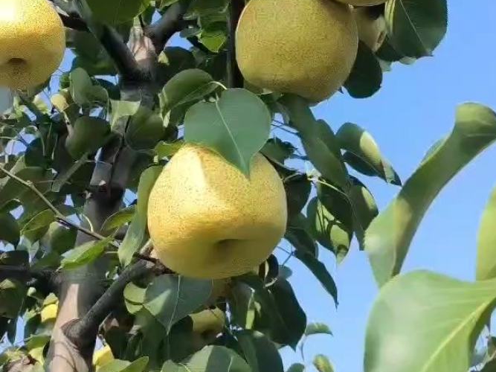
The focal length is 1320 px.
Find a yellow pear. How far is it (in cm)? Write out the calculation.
Pixel: (216, 213)
Opposite edges: (147, 218), (286, 210)
Size in the image = sqrt((286 - 147)^2 + (218 - 210)^2) = 139 px
Physical size: about 9.2 cm
Depth = focal length * physical size / size in the image = 1320 * 9.2 / 139 = 87.4 cm
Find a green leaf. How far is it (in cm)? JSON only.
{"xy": [434, 348], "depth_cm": 51.0}
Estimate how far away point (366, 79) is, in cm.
115.3
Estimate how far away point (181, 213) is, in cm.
85.4
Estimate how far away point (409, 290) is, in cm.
53.0
